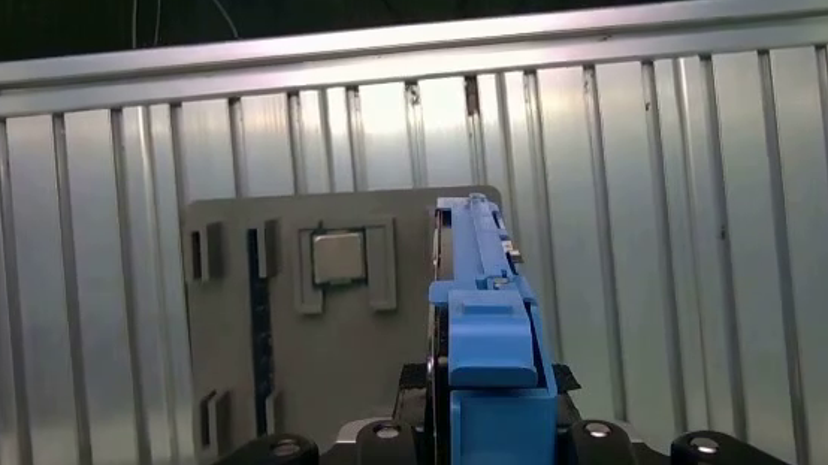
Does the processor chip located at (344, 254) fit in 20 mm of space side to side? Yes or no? No.
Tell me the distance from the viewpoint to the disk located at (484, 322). 123 mm.
